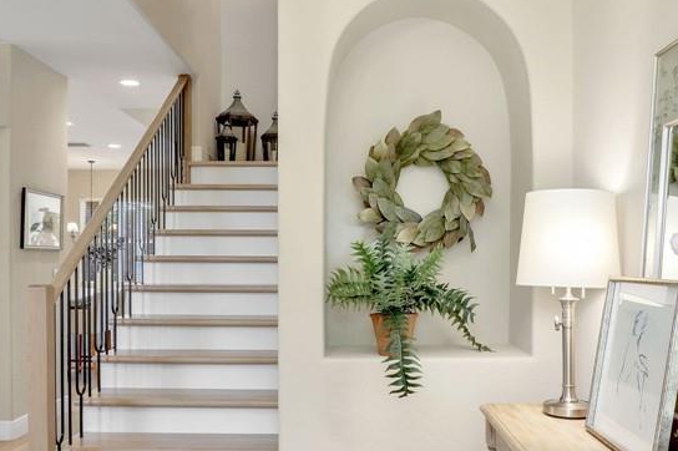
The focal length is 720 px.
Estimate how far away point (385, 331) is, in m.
2.766
